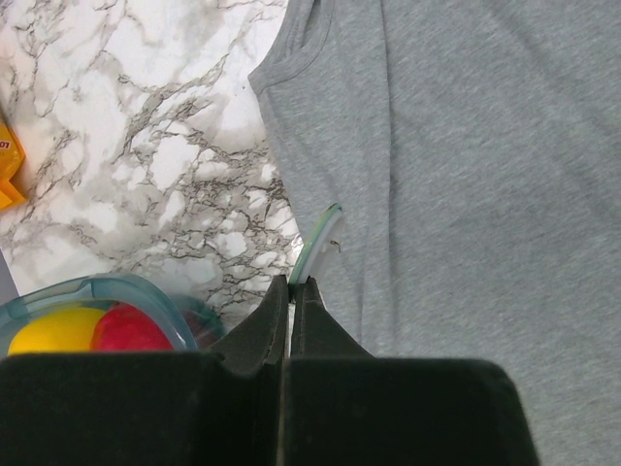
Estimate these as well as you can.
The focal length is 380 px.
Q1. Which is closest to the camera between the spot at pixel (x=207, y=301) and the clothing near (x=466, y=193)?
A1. The clothing near (x=466, y=193).

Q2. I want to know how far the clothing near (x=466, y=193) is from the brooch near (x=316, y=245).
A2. About 170 mm.

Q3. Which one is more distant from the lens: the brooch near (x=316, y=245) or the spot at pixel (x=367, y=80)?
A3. The spot at pixel (x=367, y=80).

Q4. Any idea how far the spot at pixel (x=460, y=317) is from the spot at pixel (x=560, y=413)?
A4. About 88 mm.

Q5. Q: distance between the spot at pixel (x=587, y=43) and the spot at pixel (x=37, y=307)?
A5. About 438 mm.

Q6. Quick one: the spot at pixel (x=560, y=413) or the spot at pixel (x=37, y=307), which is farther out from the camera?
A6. The spot at pixel (x=37, y=307).

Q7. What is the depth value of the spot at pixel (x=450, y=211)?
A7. About 268 mm.

